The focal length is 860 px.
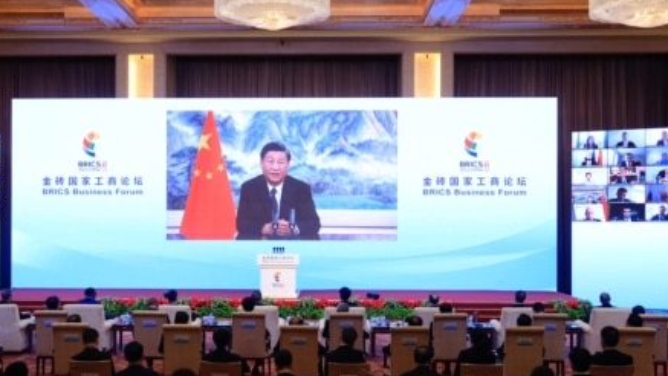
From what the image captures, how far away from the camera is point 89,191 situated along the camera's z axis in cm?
1407

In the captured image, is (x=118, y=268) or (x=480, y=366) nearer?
(x=480, y=366)

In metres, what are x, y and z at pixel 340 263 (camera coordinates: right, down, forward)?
(0.10, 1.23, 14.06)

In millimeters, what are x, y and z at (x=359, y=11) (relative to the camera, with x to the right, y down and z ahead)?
(425, -2901, 14090)

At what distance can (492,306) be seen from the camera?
1237 cm

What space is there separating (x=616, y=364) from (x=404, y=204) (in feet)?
23.5

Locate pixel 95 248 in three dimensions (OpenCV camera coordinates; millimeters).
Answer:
(-3971, 1008, 14107)

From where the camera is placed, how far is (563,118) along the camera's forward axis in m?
16.2

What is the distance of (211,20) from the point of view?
46.3 feet

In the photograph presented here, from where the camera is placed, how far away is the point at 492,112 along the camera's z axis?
46.3 feet

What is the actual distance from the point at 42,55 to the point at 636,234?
420 inches

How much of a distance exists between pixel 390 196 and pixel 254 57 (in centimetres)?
411

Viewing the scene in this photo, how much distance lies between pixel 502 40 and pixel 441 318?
7.60m

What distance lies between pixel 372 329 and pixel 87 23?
779cm

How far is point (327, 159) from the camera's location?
46.5ft

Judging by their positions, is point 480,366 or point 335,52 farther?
point 335,52

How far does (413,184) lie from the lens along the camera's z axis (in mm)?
14135

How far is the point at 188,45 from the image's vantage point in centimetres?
1515

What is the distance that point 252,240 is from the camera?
1402cm

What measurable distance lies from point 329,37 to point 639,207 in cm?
588
